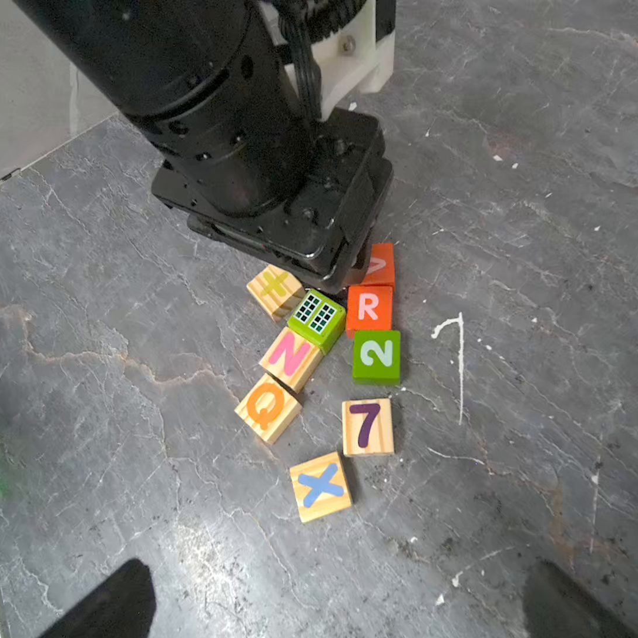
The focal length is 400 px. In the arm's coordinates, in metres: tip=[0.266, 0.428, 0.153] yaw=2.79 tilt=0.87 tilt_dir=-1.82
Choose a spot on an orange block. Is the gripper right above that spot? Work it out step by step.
Orange block: pixel (371, 299)
Spot straight below the gripper: (374, 552)
Gap right in the picture: about 0.001 m
Gap up in the picture: about 0.139 m
Picture right, in the arm's axes = (cos(yaw), sin(yaw)) = (cos(2.79), sin(2.79)) = (-0.939, 0.344)
Picture up, in the arm's axes = (-sin(yaw), cos(yaw)) = (-0.344, -0.939)
Move = gap right * picture right + gap up * picture up = 0.001 * (-0.939, 0.344) + 0.139 * (-0.344, -0.939) = (-0.049, -0.130) m
Target = tip + move = (0.266, 0.428) + (-0.049, -0.130) = (0.217, 0.298) m
Length of the move = sqrt((-0.049)^2 + (-0.130)^2) = 0.139 m
Lined up (within 0.02 m)? 0.139 >= 0.02, so no
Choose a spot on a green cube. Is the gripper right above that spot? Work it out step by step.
Green cube: pixel (375, 343)
Spot straight below the gripper: (374, 552)
Gap right in the picture: about 0.003 m
Gap up in the picture: about 0.111 m
Picture right, in the arm's axes = (cos(yaw), sin(yaw)) = (cos(2.79), sin(2.79)) = (-0.939, 0.344)
Picture up, in the arm's axes = (-sin(yaw), cos(yaw)) = (-0.344, -0.939)
Move = gap right * picture right + gap up * picture up = 0.003 * (-0.939, 0.344) + 0.111 * (-0.344, -0.939) = (-0.041, -0.103) m
Target = tip + move = (0.266, 0.428) + (-0.041, -0.103) = (0.225, 0.325) m
Length of the move = sqrt((-0.041)^2 + (-0.103)^2) = 0.111 m
Lined up (within 0.02 m)? 0.111 >= 0.02, so no
